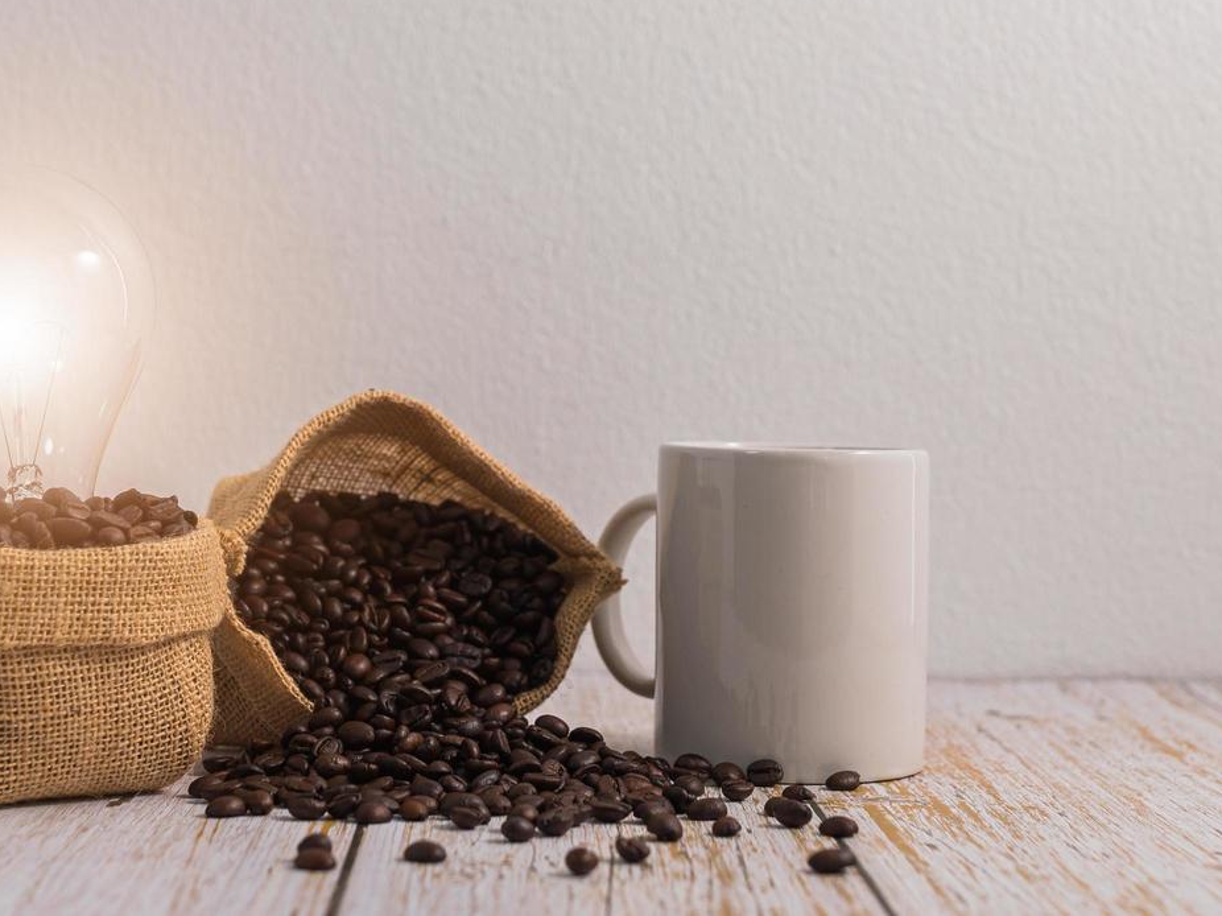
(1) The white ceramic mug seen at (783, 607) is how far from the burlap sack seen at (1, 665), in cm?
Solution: 21.8 centimetres.
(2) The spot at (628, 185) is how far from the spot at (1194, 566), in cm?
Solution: 25.6 centimetres.
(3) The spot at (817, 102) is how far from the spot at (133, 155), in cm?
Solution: 25.8 centimetres.
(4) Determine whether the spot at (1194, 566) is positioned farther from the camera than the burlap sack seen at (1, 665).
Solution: Yes.
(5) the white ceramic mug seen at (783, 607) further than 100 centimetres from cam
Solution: No.
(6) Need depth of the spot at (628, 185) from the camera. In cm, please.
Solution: 84.3 centimetres.
